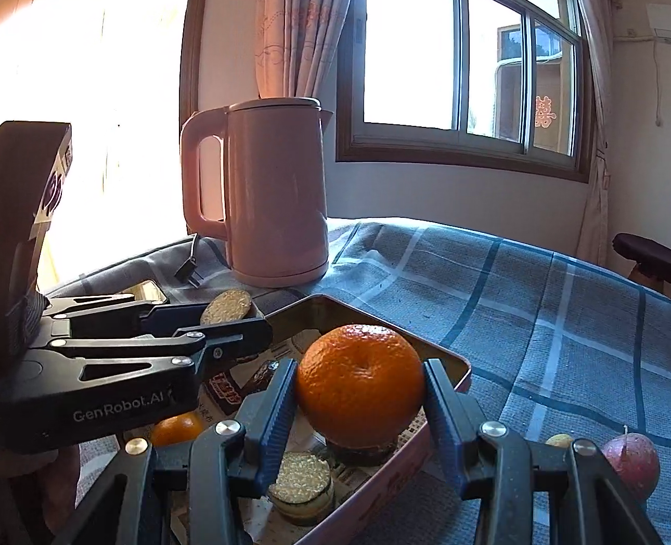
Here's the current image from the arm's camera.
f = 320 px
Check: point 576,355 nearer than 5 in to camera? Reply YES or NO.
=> NO
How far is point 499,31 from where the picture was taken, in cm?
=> ~117.8 cm
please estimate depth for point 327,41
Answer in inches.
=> ~32.0 in
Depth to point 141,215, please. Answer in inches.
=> ~38.6 in
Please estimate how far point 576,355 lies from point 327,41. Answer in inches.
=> ~40.5 in
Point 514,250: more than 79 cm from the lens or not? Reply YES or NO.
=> NO
